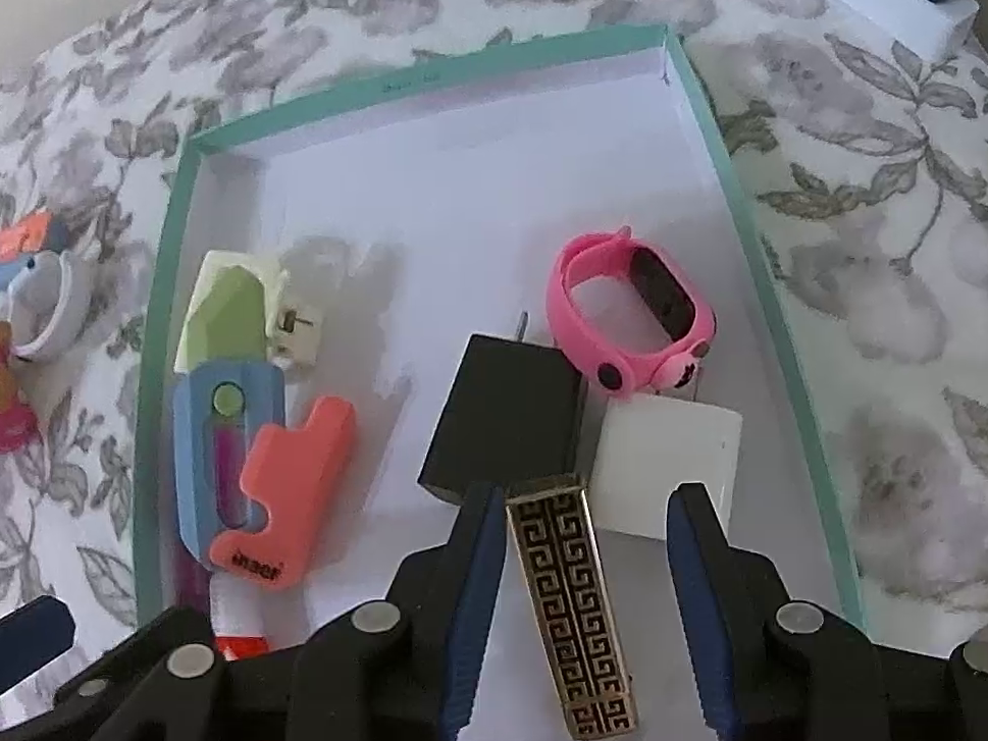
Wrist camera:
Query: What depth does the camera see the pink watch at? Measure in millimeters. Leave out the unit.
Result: 216
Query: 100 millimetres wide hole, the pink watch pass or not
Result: Yes.
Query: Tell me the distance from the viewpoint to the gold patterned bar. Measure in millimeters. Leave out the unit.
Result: 152
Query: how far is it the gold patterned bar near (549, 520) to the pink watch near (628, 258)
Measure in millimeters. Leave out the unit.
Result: 100
